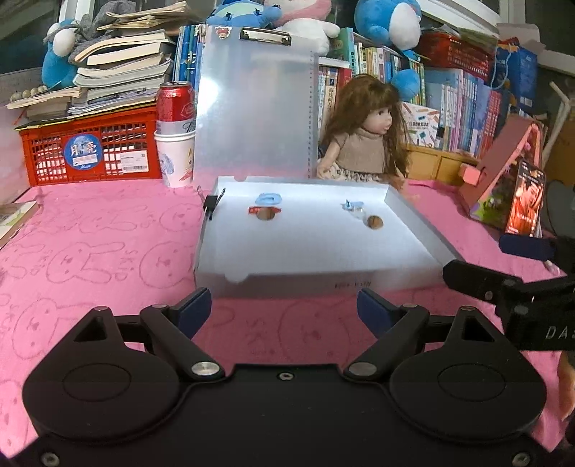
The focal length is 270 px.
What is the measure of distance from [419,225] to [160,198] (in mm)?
411

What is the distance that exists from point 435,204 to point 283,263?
0.393 m

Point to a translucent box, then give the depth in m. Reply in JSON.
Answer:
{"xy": [316, 275], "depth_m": 0.237}

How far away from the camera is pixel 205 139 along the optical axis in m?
0.425

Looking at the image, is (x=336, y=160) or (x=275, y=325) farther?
(x=336, y=160)

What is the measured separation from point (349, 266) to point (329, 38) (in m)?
0.516

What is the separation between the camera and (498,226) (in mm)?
435

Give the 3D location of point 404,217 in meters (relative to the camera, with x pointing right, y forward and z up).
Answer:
(0.191, 0.405, 0.015)

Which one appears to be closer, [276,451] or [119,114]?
[276,451]

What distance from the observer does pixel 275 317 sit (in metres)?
0.230

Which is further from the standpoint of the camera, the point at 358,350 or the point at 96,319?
the point at 358,350

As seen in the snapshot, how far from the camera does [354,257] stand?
12.47 inches

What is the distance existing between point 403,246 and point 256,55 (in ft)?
1.361

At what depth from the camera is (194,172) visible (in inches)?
16.74

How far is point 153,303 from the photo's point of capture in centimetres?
22.3

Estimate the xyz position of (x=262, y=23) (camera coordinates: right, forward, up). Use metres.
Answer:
(-0.047, 0.430, 0.412)

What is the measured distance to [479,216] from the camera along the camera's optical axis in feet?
1.479

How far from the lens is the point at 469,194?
479 mm
